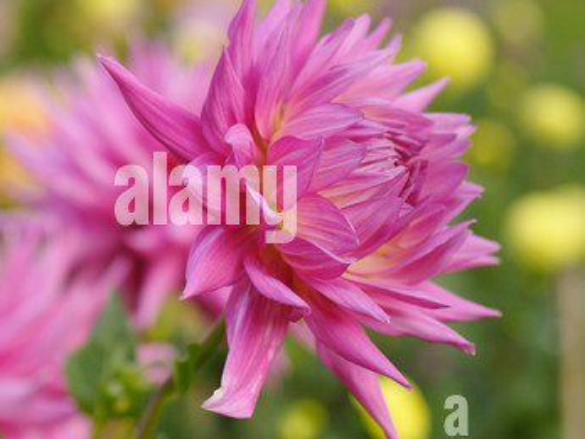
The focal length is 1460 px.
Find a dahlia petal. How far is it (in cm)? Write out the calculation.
Position in the image: (248, 350)
Endpoints: (231, 416), (262, 296)
Apparent size = √((262 - 231)² + (416 - 296)²) = 124 px
Actual size ≈ 3.7 cm
Depth = focal length · actual size / apparent size = 1460 · 3.7 / 124 = 43.6 cm
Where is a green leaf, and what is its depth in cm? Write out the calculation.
Position in the image: (101, 362)
Endpoints: (85, 411), (120, 303)
Apparent size = √((120 - 85)² + (411 - 303)²) = 114 px
Actual size ≈ 4.2 cm
Depth = focal length · actual size / apparent size = 1460 · 4.2 / 114 = 53.8 cm
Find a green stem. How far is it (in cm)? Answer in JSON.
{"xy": [169, 392], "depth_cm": 46.9}
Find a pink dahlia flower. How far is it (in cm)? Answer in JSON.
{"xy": [334, 203], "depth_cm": 45.3}
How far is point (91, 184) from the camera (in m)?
0.656
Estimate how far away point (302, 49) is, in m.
0.457
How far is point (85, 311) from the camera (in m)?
0.609
